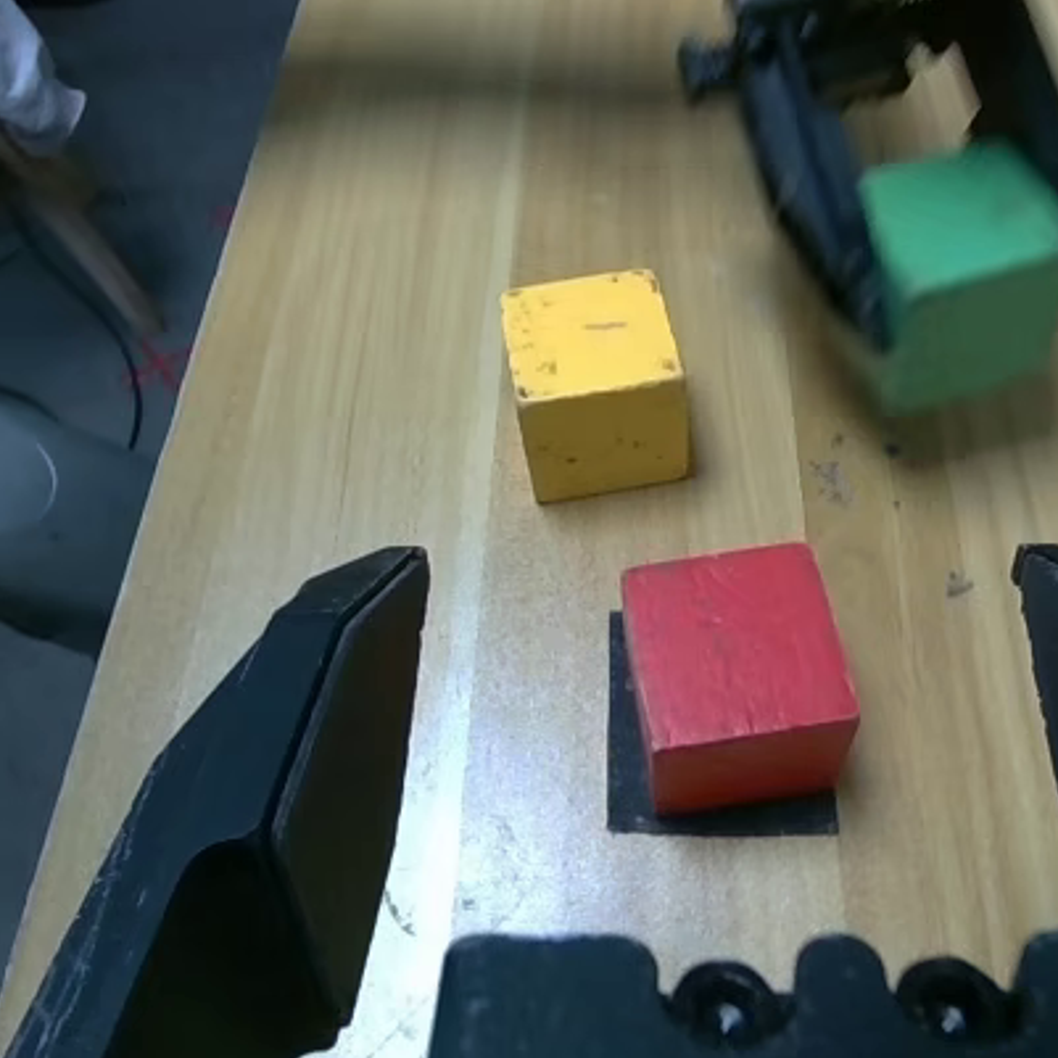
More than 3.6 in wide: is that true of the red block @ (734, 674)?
No.
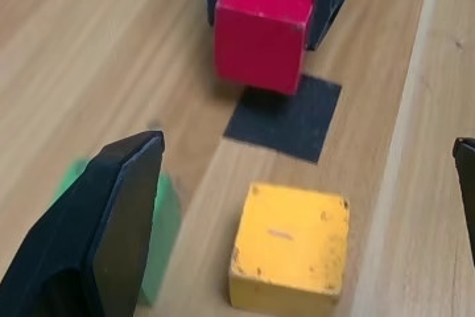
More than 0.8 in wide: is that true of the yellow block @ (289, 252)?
Yes.
